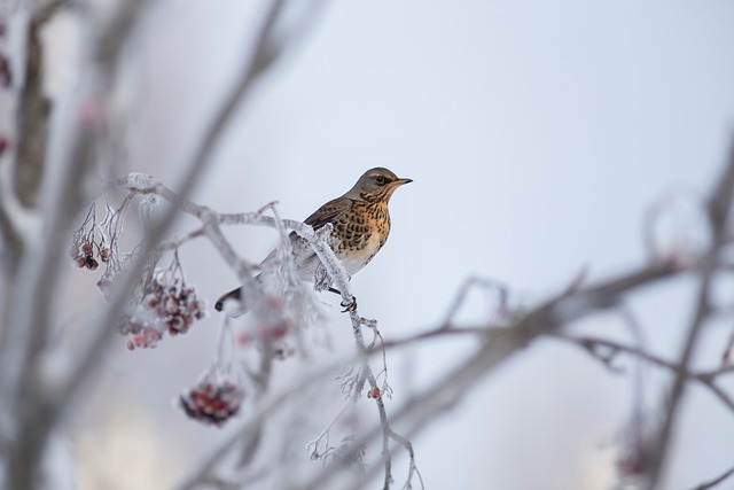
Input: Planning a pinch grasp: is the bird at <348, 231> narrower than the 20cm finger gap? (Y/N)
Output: Y
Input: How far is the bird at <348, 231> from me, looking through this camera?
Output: 136.6cm
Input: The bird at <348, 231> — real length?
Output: 25.3cm
